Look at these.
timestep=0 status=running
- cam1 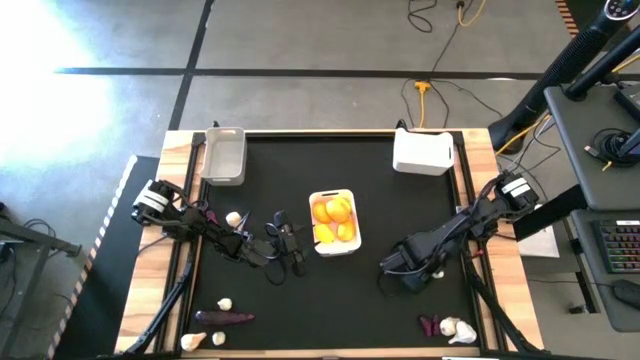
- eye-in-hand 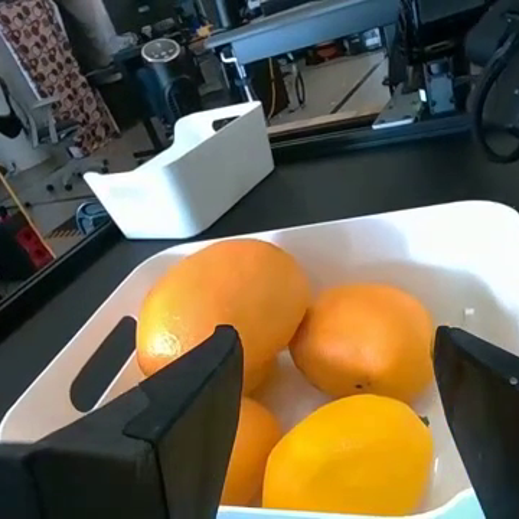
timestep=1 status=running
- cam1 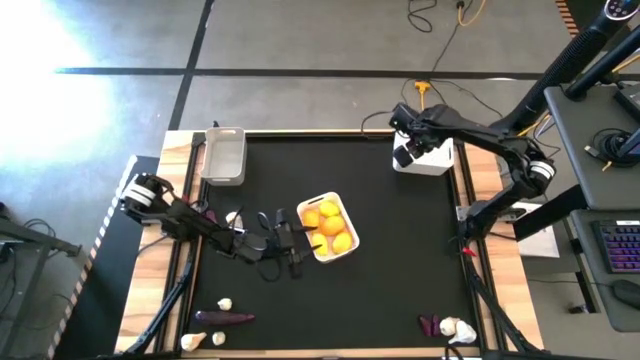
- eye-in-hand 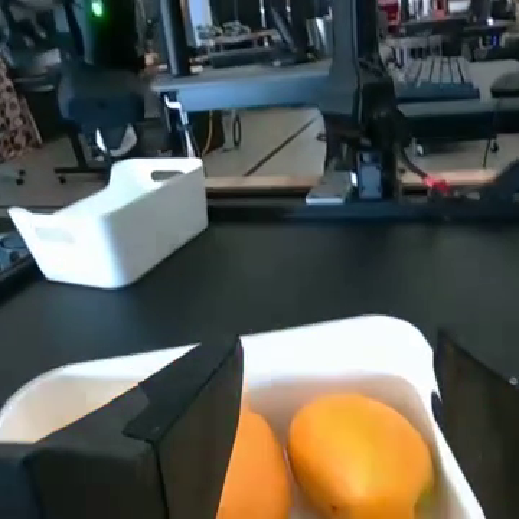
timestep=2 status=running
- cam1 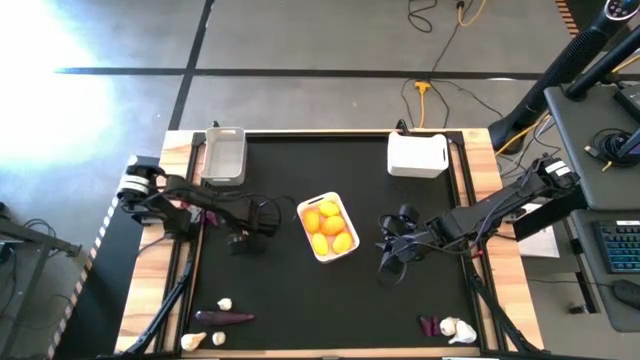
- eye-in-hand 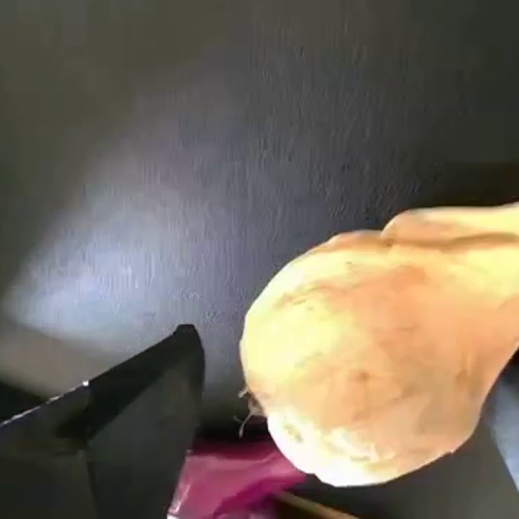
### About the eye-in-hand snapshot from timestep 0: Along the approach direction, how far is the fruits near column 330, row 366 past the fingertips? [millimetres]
84

